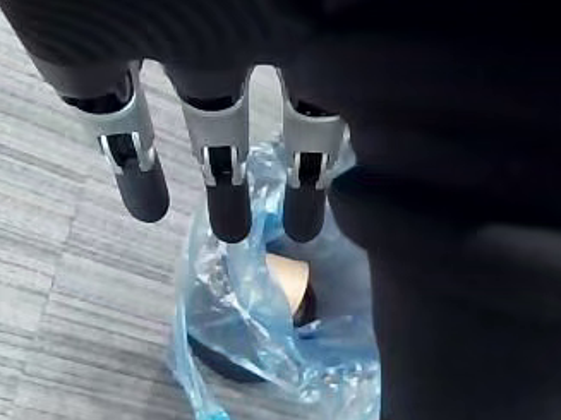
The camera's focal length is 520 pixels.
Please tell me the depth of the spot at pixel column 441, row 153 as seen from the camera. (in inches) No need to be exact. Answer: About 2 in.
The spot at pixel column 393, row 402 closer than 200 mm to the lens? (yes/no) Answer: Yes.
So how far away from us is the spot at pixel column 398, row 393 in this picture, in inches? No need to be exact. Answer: The spot at pixel column 398, row 393 sits about 3 in away.
